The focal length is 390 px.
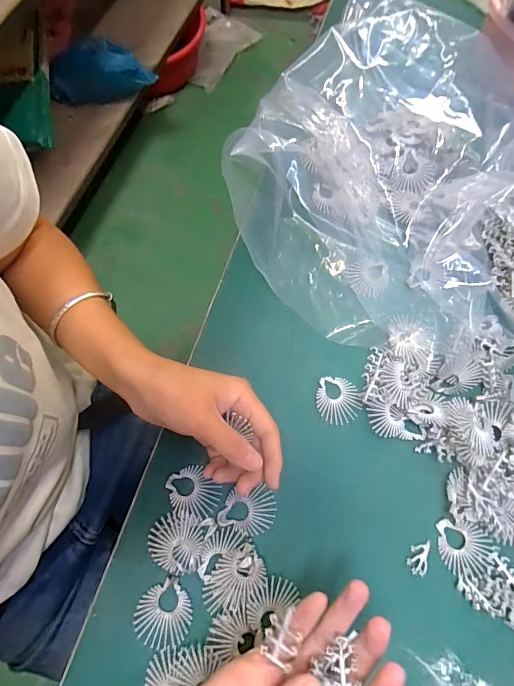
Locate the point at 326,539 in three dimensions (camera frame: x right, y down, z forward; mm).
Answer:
(56, 156, 323)

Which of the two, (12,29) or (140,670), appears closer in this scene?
(140,670)

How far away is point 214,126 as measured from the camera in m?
1.288

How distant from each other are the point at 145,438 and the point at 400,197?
37.9cm

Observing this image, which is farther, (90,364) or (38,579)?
(38,579)

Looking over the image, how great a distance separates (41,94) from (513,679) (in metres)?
1.294

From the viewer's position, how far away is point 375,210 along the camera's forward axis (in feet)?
1.336

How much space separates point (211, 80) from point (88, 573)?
1.474m

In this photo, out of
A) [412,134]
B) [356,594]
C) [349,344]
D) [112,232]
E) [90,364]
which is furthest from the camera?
[112,232]

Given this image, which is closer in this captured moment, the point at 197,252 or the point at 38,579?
the point at 38,579

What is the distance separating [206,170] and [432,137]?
956 millimetres

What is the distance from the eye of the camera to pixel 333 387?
1.178 feet

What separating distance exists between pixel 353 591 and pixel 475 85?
1.698ft

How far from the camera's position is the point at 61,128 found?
108.0 centimetres

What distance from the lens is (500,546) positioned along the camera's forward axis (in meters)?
0.322

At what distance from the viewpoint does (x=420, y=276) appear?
39.3 centimetres

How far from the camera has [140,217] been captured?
121.6 cm

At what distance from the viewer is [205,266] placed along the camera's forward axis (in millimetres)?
1202

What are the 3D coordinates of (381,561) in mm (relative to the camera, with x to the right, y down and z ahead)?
(98, 172, 320)

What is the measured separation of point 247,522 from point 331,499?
0.072 metres

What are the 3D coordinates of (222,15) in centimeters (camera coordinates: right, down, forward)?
(-12.9, -123.9, 144.0)

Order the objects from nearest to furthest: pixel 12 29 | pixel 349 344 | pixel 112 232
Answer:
pixel 349 344
pixel 12 29
pixel 112 232

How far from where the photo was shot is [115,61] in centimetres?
100.0
